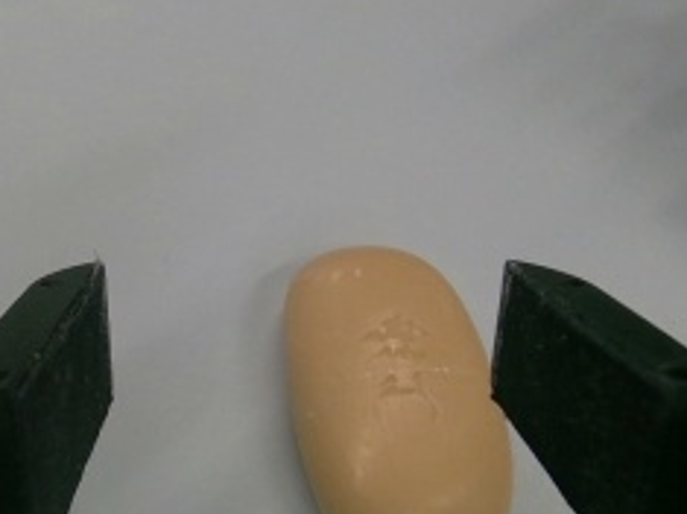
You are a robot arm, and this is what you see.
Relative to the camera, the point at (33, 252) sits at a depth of 195 mm.
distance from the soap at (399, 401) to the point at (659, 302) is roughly 123 mm
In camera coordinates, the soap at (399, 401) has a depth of 167 mm.
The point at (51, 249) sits 197 mm from the camera.
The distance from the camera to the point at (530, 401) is 97 mm.
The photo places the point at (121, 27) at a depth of 267 mm.
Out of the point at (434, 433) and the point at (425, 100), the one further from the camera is the point at (425, 100).
